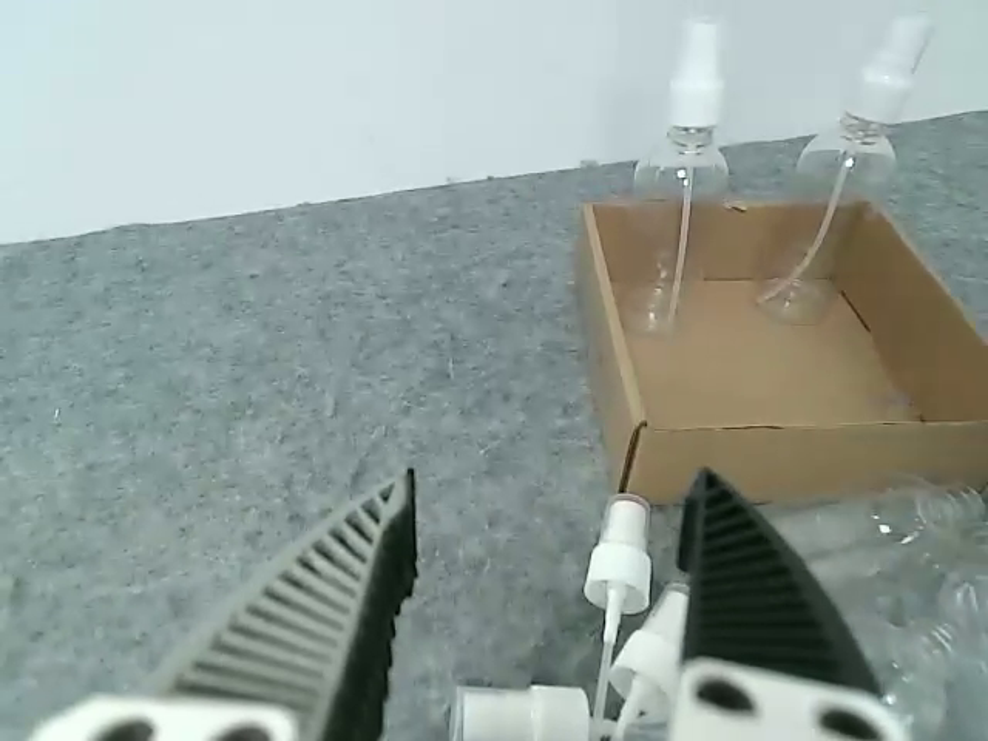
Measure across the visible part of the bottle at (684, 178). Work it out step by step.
Physical span ≈ 4.8 cm
Edge pixels: (638, 165), (724, 190)
Apparent span = √((724 − 638)² + (190 − 165)²) = 90 px
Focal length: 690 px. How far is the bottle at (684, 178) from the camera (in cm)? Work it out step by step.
Depth = focal length × physical span ÷ apparent span = 690 × 4.8 ÷ 90 = 36.8 cm
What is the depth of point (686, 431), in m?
0.290
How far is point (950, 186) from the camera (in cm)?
49.8
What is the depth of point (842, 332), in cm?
42.0
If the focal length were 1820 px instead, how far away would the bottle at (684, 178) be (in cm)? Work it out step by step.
Depth = focal length × physical span ÷ apparent span = 1820 × 4.8 ÷ 90 = 97.1 cm
